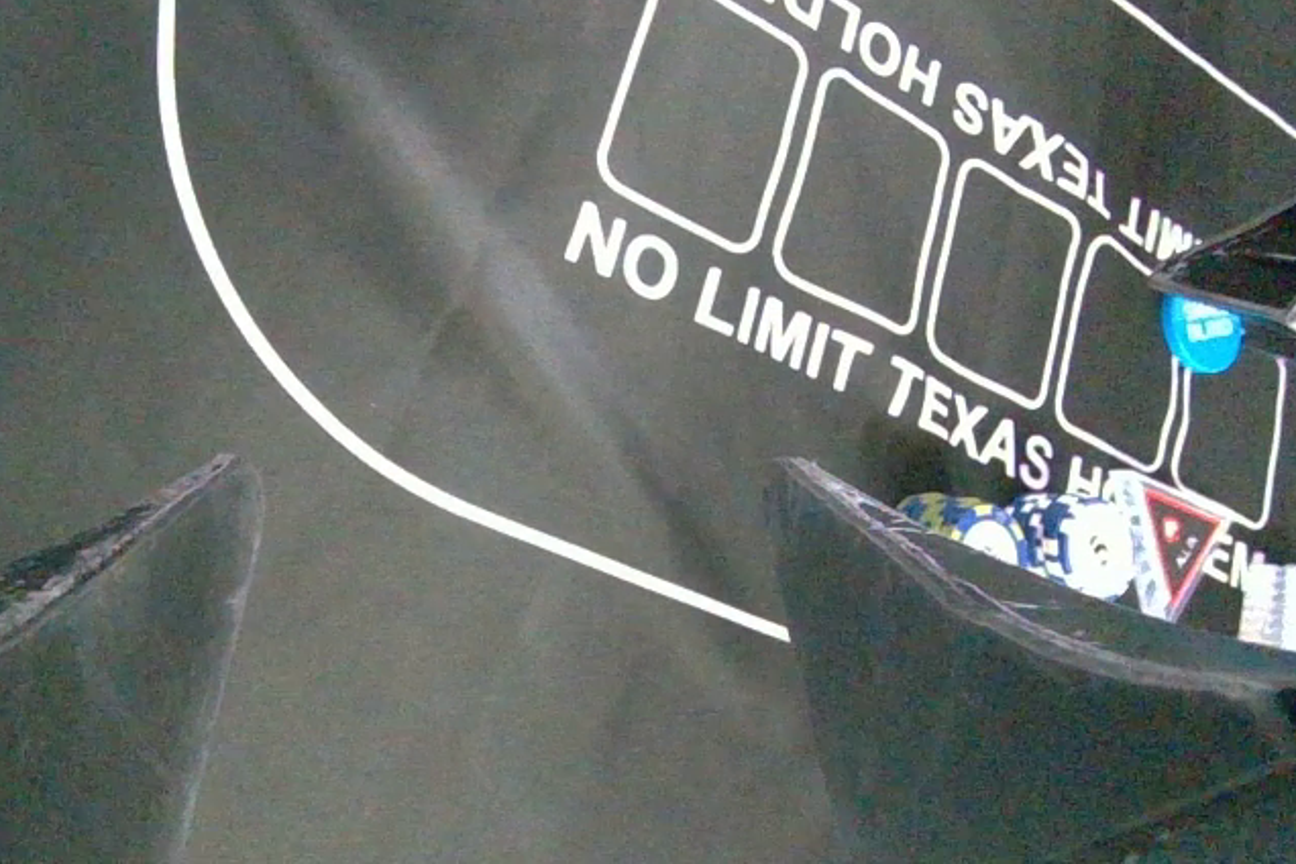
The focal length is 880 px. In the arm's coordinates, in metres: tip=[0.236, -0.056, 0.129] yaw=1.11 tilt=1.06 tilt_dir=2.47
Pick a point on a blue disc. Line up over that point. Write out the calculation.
Blue disc: pixel (1193, 345)
Where the gripper would land: (357, 489)
Gap right in the picture ≈ 0.391 m
Gap up in the picture ≈ 0.069 m
Picture right, in the arm's axes = (cos(yaw), sin(yaw)) = (cos(1.11), sin(1.11)) = (0.445, 0.896)
Picture up, in the arm's axes = (-sin(yaw), cos(yaw)) = (-0.896, 0.445)
Move = gap right * picture right + gap up * picture up = 0.391 * (0.445, 0.896) + 0.069 * (-0.896, 0.445) = (0.112, 0.381) m
New position = tip + move = (0.236, -0.056) + (0.112, 0.381) = (0.348, 0.325) m
Distance to move = sqrt(0.112^2 + 0.381^2) = 0.397 m
Lined up already (within 0.02 m)? 0.397 >= 0.02, so no
